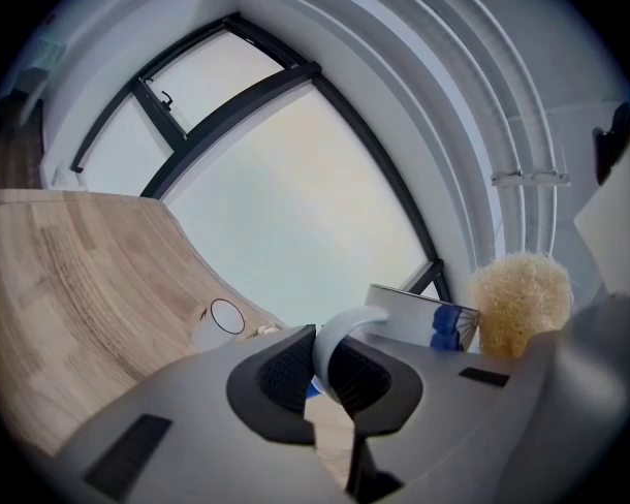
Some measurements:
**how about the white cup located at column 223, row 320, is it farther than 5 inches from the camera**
Yes

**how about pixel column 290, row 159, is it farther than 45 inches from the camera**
No

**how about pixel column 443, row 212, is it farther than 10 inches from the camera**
Yes

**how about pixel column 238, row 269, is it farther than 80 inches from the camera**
No

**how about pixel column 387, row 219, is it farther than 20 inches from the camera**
Yes

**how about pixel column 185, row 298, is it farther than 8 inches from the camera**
Yes

